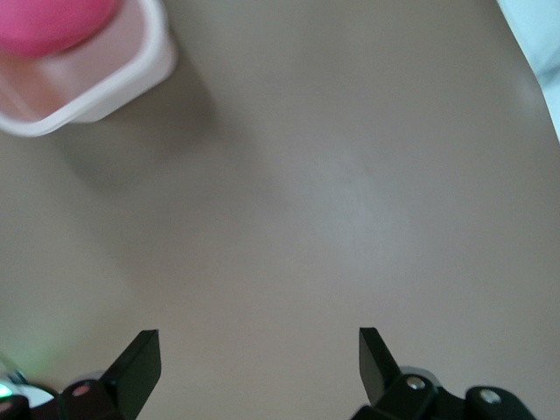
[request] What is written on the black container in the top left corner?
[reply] The container is white, with no visible writing.
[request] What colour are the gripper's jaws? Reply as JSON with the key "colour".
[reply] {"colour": "black"}
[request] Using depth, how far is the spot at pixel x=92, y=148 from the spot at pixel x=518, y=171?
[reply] 26.6 inches
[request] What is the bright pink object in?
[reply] A white plastic container.
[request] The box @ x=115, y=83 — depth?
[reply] 14.6 inches
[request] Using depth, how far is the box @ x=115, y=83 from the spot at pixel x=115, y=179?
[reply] 8.2 inches
